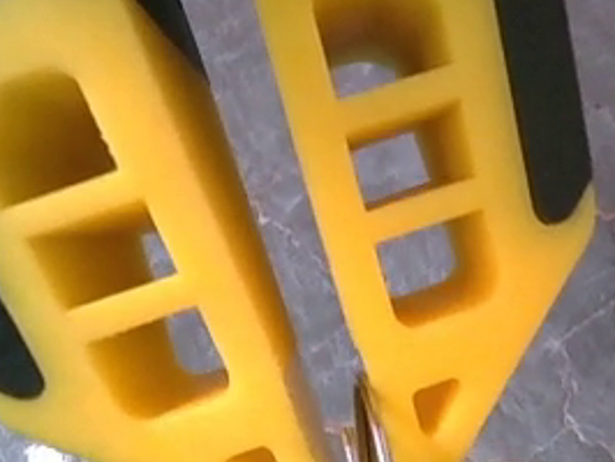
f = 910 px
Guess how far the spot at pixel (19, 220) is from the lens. 82mm.
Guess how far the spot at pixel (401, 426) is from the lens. 93mm.
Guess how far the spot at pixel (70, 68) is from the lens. 79mm.
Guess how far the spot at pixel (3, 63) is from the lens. 79mm.
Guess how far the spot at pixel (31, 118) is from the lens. 85mm.
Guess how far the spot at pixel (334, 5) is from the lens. 82mm.
